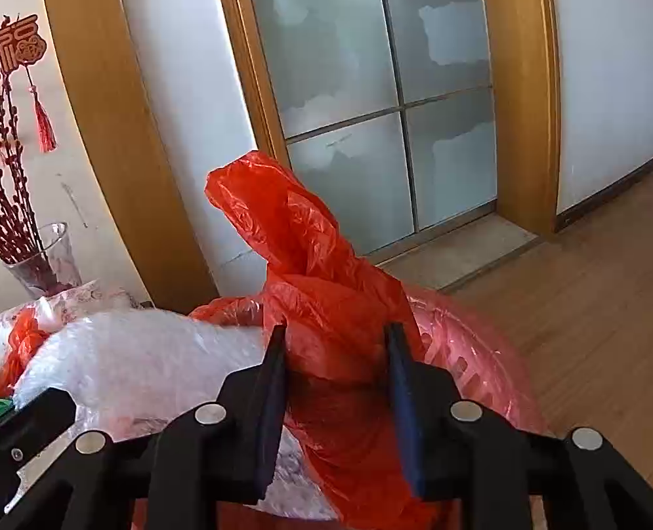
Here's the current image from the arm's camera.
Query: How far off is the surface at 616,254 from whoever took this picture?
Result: 129.5 centimetres, roughly.
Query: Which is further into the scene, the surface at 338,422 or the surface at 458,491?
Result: The surface at 338,422 sits farther back.
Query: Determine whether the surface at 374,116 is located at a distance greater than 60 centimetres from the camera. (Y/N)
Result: Y.
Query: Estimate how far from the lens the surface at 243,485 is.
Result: Close to 6.6 centimetres.
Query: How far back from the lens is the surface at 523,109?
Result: Maybe 128.2 centimetres.
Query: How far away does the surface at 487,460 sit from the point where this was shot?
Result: Looks like 6.3 centimetres.
